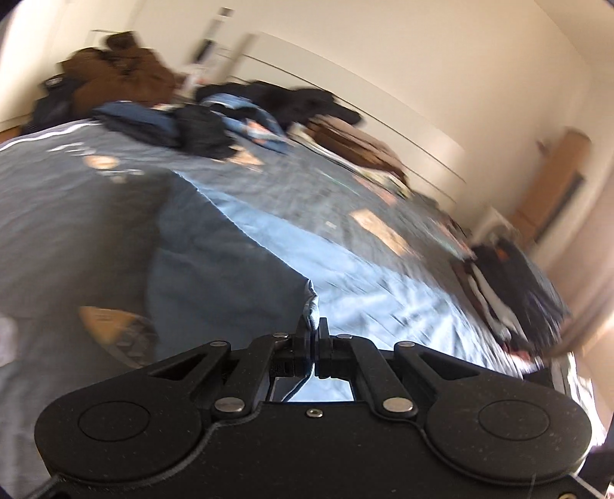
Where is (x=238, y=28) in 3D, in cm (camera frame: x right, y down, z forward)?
(-49.8, -148.3, 142.1)

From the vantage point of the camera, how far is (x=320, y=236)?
59.6 centimetres

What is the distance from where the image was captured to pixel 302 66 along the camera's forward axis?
1.483 meters

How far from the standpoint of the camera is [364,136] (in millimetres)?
1340

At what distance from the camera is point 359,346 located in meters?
0.097

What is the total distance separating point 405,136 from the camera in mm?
1654

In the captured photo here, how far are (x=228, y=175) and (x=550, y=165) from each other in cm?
224.9

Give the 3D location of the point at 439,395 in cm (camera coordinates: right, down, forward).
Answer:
(3.1, 3.5, 6.0)

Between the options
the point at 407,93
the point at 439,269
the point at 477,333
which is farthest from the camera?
the point at 407,93

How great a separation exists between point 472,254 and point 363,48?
1.407 metres

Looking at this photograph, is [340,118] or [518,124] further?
[518,124]

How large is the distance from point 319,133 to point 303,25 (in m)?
0.882

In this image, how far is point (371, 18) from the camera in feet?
4.434

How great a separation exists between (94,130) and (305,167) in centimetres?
71.1

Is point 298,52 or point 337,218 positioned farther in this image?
point 298,52

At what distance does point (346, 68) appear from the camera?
1.514 meters

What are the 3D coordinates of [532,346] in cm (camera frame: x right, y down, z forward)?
(62.6, 26.6, 61.7)

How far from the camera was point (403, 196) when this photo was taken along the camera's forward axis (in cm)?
148.6

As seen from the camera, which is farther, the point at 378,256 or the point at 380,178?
the point at 380,178

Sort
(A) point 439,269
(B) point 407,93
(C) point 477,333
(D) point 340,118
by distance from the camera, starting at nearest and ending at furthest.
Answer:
(C) point 477,333, (A) point 439,269, (D) point 340,118, (B) point 407,93

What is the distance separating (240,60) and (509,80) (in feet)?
6.169

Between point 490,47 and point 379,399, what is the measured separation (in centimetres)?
231.1

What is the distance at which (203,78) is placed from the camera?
1556 millimetres
